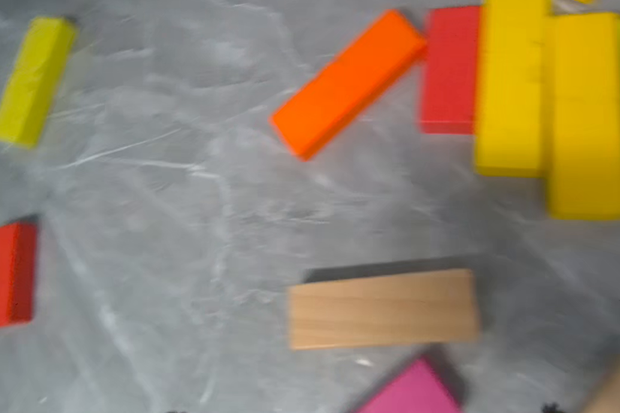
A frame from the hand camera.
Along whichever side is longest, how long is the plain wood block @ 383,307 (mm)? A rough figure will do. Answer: about 88 mm
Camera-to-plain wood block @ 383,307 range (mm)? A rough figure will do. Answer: about 190 mm
